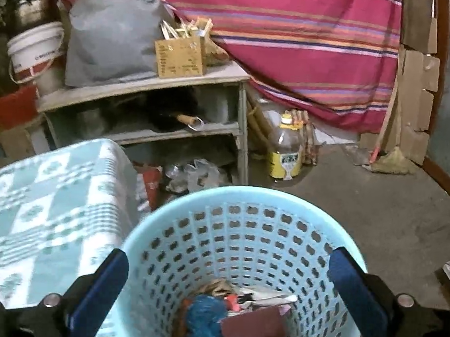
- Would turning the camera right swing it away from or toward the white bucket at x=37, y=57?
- Away from
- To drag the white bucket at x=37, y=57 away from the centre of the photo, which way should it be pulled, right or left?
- Left
